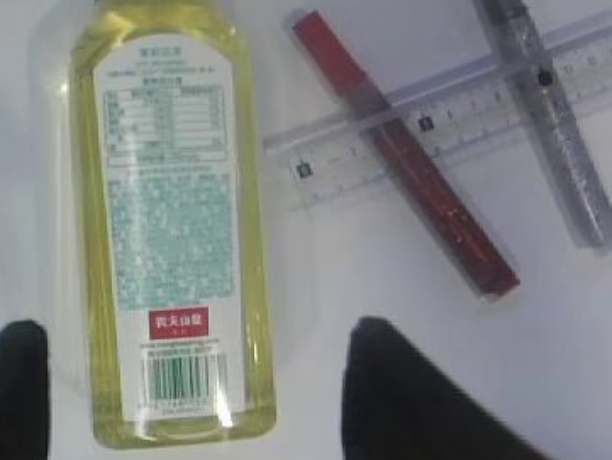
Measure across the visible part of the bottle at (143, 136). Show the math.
True size ≈ 5.8 cm
Endpoints: (73, 142), (254, 129)
Apparent size = √((254 - 73)² + (142 - 129)²) = 181 px
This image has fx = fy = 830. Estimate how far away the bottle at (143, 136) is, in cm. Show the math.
Depth = focal length × true size / apparent size = 830 × 5.8 / 181 = 26.6 cm
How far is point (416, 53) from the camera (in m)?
0.331
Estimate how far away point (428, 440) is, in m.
0.086
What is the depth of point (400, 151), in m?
0.315
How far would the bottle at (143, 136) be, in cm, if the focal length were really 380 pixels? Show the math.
Depth = focal length × true size / apparent size = 380 × 5.8 / 181 = 12.2 cm
